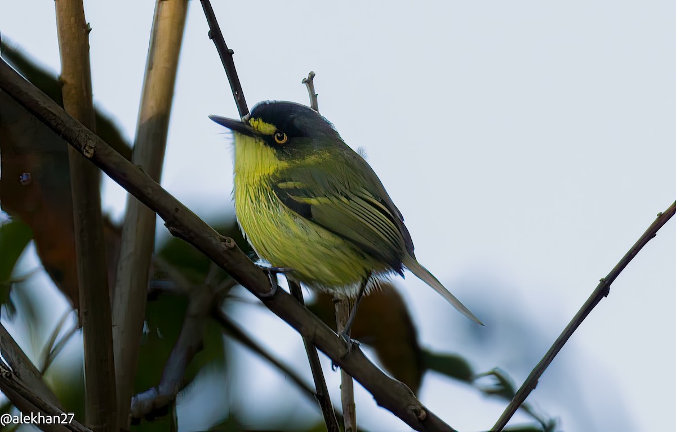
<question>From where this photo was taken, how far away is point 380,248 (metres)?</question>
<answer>0.251 metres, roughly.</answer>
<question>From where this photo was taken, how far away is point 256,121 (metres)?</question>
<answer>0.261 metres, roughly.</answer>
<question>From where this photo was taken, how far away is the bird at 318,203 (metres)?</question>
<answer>0.255 metres, roughly.</answer>
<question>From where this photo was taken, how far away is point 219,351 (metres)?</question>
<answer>0.281 metres, roughly.</answer>
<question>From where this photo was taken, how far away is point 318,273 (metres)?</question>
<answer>0.248 metres, roughly.</answer>
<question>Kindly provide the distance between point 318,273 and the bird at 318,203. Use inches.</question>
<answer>I get 0.7 inches.</answer>
